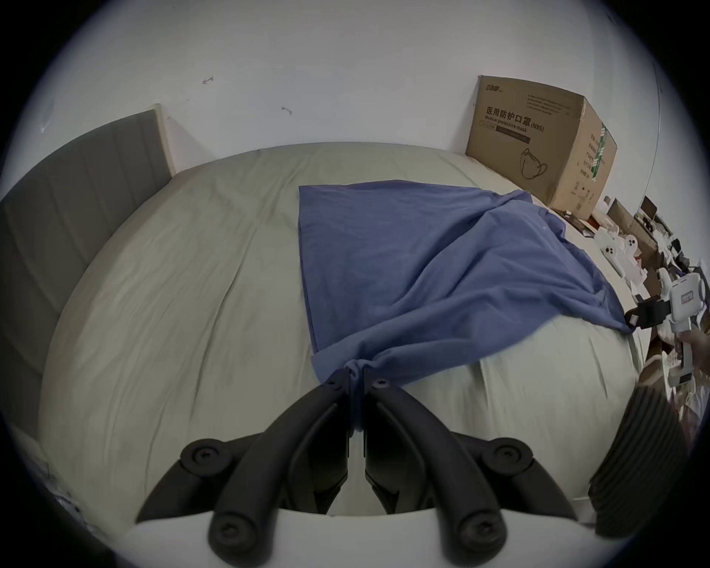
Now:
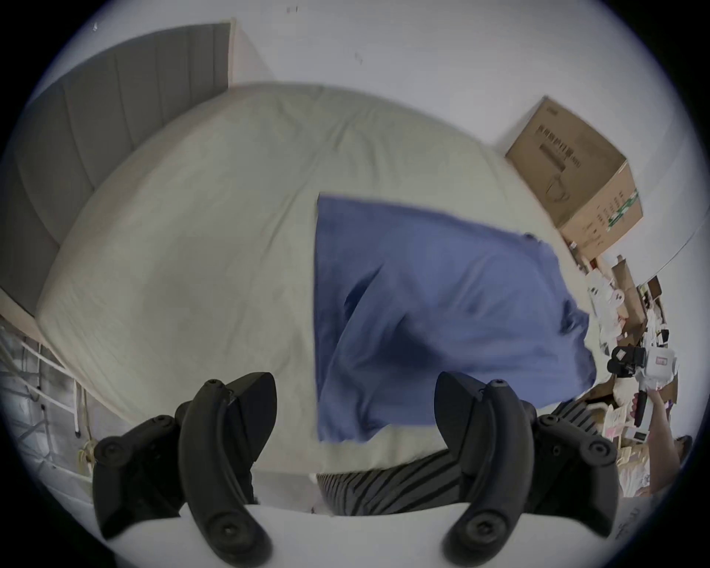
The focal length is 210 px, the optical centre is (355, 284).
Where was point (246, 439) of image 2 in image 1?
on the gripper
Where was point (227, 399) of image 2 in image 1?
on the gripper
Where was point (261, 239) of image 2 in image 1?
[187, 376]
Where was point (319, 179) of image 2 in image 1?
[248, 263]
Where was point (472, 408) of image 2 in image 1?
on the gripper
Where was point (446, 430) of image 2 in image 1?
on the gripper
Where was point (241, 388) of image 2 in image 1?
on the gripper
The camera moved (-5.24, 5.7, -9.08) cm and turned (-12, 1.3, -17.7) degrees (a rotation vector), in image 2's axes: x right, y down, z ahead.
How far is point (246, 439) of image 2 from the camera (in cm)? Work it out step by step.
Match in image 1: it moves with the camera, so can't triangulate
Estimated depth ≈ 6.3 cm
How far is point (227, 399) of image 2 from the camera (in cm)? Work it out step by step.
Match in image 1: it moves with the camera, so can't triangulate
Estimated depth ≈ 6.3 cm
